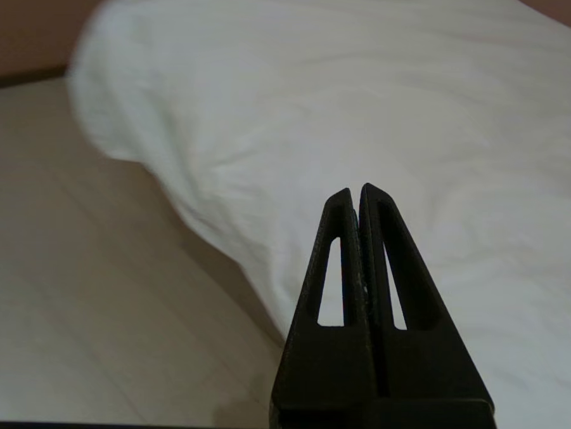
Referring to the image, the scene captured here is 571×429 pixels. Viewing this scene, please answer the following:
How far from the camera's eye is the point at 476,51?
35.62 inches

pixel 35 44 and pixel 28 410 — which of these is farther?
pixel 35 44

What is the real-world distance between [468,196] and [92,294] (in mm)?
792

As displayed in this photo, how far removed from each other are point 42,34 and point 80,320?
850 mm

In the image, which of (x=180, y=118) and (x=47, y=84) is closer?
(x=180, y=118)

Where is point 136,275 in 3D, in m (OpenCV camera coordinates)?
(-0.337, 0.140, 0.969)

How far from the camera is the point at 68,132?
1.197 meters

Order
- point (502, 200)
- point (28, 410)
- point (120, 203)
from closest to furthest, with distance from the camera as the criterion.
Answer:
1. point (502, 200)
2. point (28, 410)
3. point (120, 203)

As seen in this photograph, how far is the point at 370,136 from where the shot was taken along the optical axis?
609 mm

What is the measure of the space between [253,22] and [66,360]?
0.731m

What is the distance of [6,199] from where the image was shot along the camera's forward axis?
1.033 metres

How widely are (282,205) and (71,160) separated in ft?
2.705

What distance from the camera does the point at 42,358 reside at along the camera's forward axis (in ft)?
2.708

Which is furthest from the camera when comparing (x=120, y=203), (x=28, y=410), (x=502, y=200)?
(x=120, y=203)

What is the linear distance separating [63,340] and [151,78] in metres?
0.548

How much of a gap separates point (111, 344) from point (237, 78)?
0.595 meters

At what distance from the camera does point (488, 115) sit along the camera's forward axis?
72.1cm

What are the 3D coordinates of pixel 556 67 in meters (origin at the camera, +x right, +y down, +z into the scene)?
(0.723, -0.392, 1.027)

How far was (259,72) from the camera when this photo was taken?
667 millimetres

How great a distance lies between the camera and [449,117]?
68.3 centimetres

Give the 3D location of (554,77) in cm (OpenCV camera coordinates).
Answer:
(67.9, -34.6, 97.5)

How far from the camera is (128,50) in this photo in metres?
0.715

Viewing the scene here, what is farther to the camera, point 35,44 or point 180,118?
point 35,44
